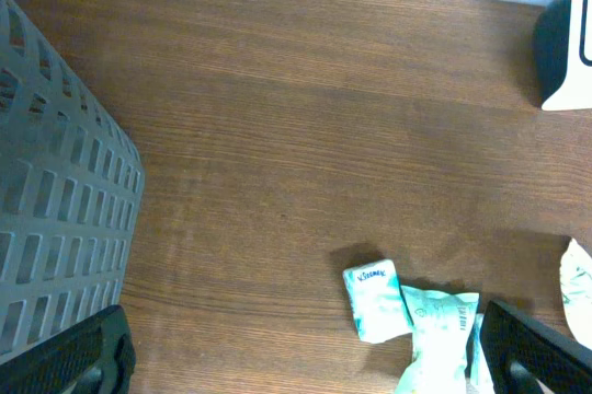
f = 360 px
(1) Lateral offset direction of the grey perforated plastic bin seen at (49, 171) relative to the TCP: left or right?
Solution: left
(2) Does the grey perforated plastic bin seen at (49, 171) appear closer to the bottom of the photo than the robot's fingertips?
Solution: no
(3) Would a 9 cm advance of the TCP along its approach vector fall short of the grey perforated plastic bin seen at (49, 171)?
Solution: yes
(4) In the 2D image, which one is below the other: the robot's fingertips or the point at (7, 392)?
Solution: the point at (7, 392)
